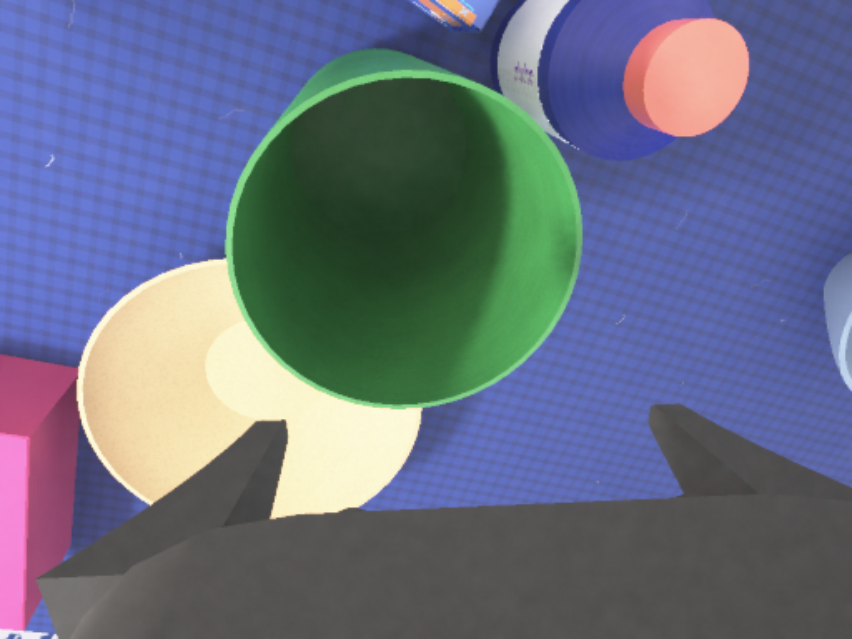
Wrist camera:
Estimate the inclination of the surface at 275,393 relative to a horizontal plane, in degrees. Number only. 0
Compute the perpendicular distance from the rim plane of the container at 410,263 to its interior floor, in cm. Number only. 15.1
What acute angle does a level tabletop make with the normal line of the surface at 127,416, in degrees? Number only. 48
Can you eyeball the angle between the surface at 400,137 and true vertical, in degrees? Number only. 90
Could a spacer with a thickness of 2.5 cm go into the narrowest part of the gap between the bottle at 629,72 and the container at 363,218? nope
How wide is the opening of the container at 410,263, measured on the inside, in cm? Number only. 8.4
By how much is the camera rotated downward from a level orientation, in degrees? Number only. 62
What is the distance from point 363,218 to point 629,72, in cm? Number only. 15.5
